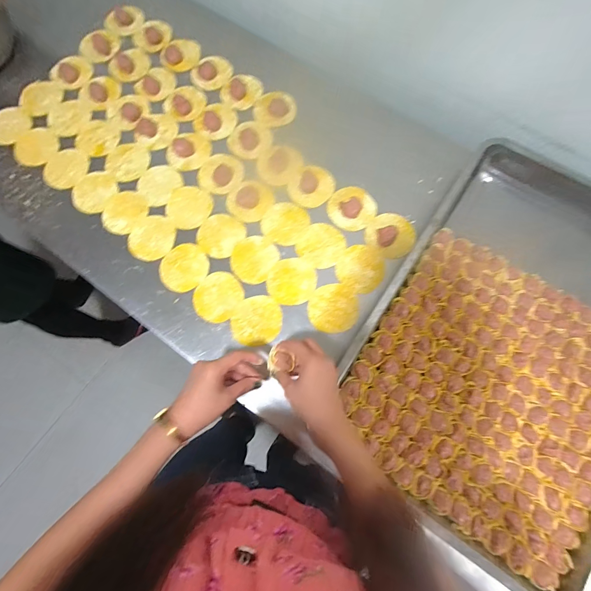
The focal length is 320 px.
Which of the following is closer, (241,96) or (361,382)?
(361,382)

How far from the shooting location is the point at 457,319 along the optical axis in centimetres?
48.6

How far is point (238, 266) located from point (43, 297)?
2.349 feet

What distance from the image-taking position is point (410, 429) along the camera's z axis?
1.462ft

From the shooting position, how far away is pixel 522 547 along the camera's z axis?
0.41 metres

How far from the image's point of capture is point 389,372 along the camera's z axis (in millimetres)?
470

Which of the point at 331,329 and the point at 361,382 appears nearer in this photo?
the point at 361,382

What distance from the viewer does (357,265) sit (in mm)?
540

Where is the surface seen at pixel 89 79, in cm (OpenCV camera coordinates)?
(-41.6, -43.7, 64.2)

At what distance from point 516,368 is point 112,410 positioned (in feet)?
4.49

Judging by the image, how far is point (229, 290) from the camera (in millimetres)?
535

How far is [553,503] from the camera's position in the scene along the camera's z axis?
1.373 feet

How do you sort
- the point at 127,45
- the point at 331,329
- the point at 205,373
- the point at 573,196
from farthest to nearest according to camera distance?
the point at 127,45, the point at 573,196, the point at 331,329, the point at 205,373

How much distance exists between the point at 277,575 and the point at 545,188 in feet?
2.41

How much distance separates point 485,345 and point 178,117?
0.68 metres

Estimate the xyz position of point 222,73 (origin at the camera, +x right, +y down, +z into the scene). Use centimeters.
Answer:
(-15.0, -45.3, 64.8)

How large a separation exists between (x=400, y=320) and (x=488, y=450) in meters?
0.21

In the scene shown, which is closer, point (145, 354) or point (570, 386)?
point (570, 386)

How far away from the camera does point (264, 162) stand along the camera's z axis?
594mm

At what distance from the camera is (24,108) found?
62.9 cm

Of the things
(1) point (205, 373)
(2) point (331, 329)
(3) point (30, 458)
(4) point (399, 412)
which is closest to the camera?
(1) point (205, 373)

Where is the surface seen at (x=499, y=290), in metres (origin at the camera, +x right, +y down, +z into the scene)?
(0.319, -0.008, 0.497)

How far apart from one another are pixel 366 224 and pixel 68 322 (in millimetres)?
1220
